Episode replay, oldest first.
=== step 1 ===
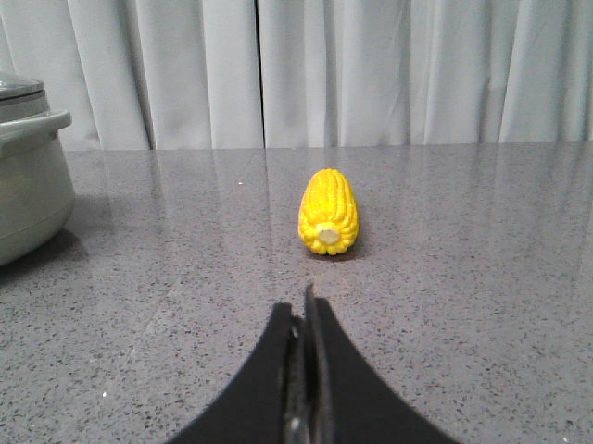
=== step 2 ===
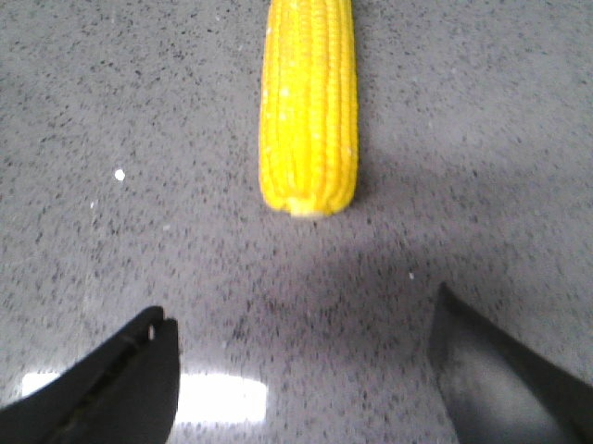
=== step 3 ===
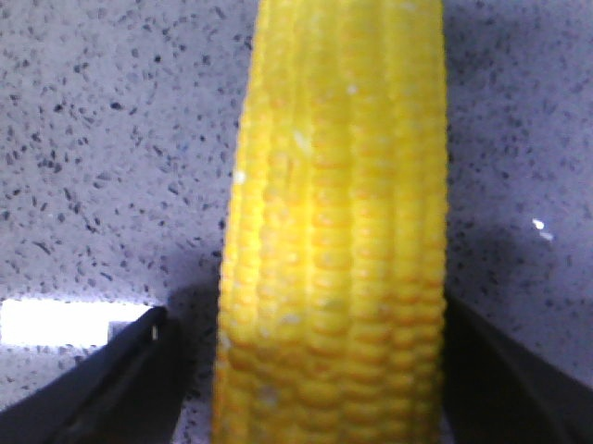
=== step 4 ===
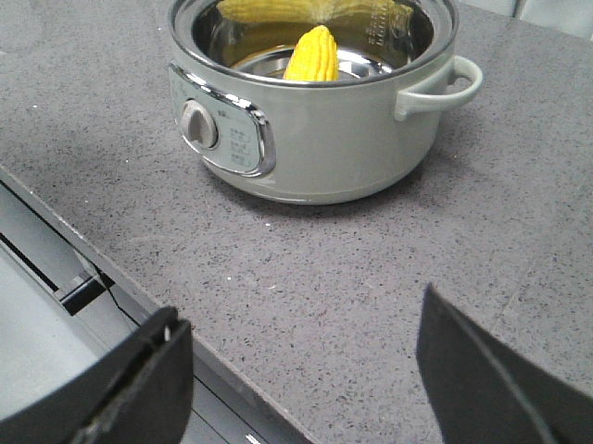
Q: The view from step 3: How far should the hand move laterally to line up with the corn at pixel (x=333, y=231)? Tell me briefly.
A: Something like 0.5 centimeters to the right.
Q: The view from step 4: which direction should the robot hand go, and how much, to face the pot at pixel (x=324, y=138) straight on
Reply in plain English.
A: 1.8 centimeters to the right and 0.4 centimeters up to line up with the pot at pixel (x=324, y=138).
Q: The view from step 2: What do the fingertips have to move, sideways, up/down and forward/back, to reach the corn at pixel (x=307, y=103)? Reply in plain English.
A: 0.3 centimeters to the right, 4.2 centimeters up and 13.2 centimeters forward, relative to the hand.
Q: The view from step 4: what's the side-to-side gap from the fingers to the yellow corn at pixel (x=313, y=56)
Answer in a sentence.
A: I'd say 1.3 centimeters to the right.
